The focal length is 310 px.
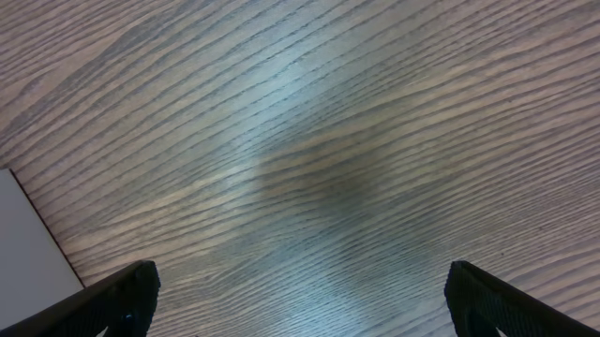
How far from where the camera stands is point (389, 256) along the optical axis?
0.774ft

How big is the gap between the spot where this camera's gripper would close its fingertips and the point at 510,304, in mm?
55

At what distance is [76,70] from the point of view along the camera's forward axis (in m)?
0.22

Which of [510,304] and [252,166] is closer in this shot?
[510,304]

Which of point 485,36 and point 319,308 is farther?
point 319,308

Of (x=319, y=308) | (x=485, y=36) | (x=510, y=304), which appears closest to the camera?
(x=510, y=304)

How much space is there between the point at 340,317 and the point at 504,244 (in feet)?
0.46

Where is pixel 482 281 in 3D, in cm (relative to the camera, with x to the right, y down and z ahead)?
(4.7, 2.9, 7.7)

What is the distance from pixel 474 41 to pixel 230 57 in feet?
0.56

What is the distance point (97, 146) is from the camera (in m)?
0.23

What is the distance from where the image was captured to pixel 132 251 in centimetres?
24.3

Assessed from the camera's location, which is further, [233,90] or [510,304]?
[233,90]

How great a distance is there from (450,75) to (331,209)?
0.419 ft

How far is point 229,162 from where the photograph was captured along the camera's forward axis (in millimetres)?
228

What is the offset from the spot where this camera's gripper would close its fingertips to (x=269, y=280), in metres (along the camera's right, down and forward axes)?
(-0.022, 0.056, 0.148)

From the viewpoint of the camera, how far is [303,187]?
229 millimetres

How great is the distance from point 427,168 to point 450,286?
0.14m

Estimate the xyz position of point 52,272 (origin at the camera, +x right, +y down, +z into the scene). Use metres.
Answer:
(-0.186, 0.080, 0.228)

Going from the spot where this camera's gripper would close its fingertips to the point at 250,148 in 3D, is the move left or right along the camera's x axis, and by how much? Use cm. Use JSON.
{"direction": "left", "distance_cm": 3.4}

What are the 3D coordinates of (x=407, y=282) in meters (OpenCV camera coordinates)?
(0.087, 0.091, 0.239)

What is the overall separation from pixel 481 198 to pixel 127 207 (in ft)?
0.89

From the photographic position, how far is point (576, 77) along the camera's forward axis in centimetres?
21.0

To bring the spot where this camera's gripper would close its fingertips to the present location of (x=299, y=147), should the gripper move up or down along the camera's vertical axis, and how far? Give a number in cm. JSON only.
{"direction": "up", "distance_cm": 4.9}

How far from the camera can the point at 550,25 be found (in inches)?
8.05

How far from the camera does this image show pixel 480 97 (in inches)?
8.42

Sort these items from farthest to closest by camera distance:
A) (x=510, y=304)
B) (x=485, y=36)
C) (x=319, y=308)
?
(x=319, y=308)
(x=485, y=36)
(x=510, y=304)

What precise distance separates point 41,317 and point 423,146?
22.0cm
